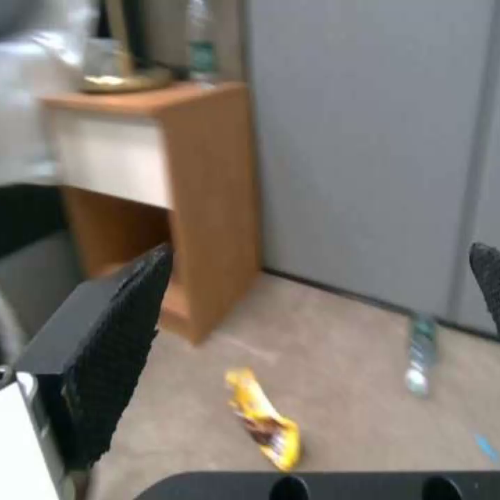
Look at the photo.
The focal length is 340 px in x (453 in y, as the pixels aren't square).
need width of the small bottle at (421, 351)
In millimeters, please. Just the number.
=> 60
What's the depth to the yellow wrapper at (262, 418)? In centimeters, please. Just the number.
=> 64.4
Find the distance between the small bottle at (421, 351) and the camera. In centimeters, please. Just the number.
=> 75.3
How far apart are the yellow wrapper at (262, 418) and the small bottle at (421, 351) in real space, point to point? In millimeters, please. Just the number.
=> 366
